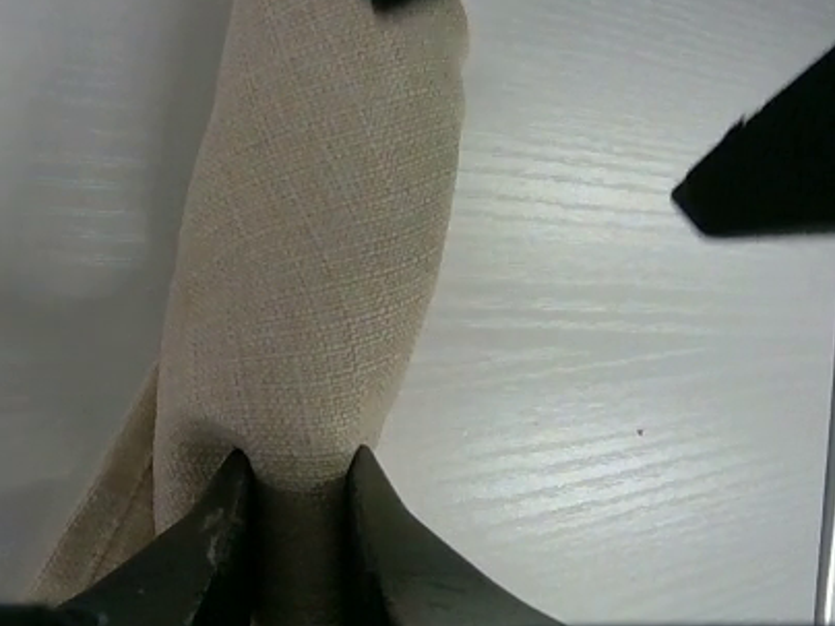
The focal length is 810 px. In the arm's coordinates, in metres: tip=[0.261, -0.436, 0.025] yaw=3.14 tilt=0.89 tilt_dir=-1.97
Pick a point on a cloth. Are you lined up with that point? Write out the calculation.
Cloth: at (323, 176)
Going straight down, the gripper lands at: (257, 449)
Gap right in the picture ≈ -0.004 m
Gap up in the picture ≈ 0.049 m
Picture right, in the arm's axes = (cos(yaw), sin(yaw)) = (cos(3.14), sin(3.14)) = (-1.000, 0.002)
Picture up, in the arm's axes = (-sin(yaw), cos(yaw)) = (-0.002, -1.000)
Move = gap right × picture right + gap up × picture up = -0.004 × (-1.000, 0.002) + 0.049 × (-0.002, -1.000) = (0.004, -0.049) m
New position = tip + move = (0.261, -0.436) + (0.004, -0.049) = (0.265, -0.485) m
Length of the move = √(0.004² + (-0.049)²) = 0.049 m
Lined up (within 0.02 m)? 0.049 ≥ 0.02, so no
